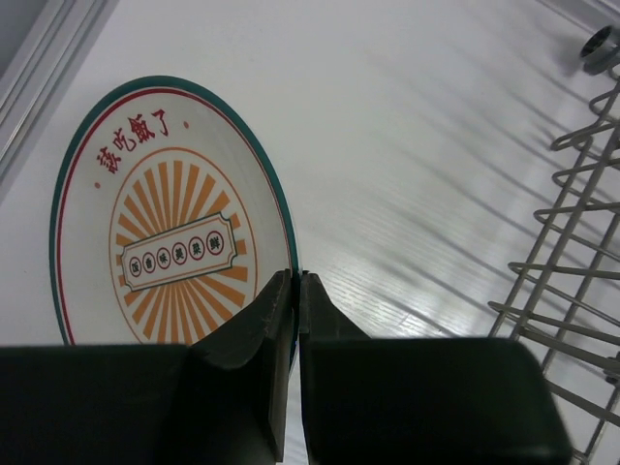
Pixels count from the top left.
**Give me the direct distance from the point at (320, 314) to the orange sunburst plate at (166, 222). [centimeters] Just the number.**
11.3

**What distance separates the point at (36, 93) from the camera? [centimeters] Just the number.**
27.0

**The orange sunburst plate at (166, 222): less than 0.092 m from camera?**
No.

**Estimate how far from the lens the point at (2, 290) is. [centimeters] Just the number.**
24.8

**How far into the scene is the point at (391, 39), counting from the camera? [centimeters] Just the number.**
28.8

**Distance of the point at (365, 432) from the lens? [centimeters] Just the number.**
3.0

